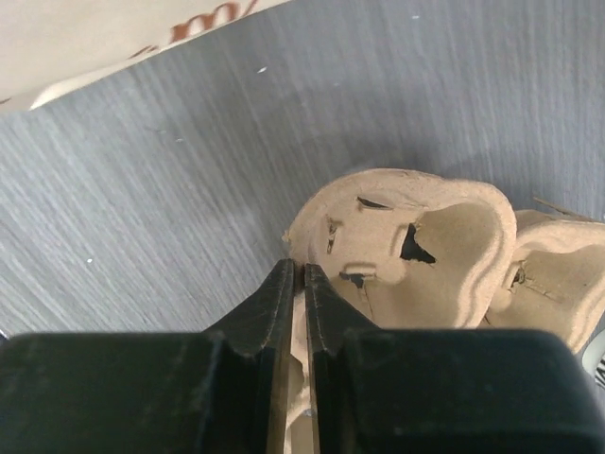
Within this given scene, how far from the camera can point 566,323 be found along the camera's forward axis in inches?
8.11

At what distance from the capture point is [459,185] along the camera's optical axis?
5.65 inches

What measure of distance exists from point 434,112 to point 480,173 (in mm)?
53

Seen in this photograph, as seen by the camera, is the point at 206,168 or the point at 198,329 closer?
the point at 206,168

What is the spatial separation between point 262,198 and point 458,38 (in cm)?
12.8

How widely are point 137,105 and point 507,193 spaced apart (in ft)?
0.712

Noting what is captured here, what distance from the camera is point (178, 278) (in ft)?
0.652

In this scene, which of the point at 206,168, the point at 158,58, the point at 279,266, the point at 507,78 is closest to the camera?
the point at 279,266

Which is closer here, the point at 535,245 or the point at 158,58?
the point at 158,58

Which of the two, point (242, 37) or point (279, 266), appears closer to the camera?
point (279, 266)

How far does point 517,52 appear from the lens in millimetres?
196

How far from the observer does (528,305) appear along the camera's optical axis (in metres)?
0.224

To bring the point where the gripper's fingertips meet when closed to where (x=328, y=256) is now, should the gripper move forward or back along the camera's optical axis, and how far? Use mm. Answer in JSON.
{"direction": "forward", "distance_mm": 48}

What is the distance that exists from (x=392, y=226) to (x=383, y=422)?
0.558 ft

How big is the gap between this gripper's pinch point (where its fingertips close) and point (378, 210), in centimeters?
6.5

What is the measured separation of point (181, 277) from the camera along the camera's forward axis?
199mm

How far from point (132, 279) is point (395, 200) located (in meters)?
0.139

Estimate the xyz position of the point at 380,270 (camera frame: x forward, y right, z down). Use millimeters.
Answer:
(207, 43, 25)

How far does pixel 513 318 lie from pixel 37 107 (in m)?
0.277

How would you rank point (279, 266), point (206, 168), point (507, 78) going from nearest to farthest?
point (279, 266), point (206, 168), point (507, 78)

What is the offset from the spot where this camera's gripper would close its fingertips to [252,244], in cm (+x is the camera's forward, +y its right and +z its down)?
(5.3, -2.5, -0.8)

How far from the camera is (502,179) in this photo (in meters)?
0.228

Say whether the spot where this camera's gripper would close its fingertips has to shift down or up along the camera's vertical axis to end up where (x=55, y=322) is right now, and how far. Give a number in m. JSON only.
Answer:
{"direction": "down", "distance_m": 0.032}

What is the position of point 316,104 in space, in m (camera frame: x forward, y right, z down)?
(0.180, 0.006, -0.059)

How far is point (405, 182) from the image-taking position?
0.458 ft

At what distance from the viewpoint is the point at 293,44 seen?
0.166 m

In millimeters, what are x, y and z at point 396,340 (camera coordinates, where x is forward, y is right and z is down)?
(34, 8, 10)
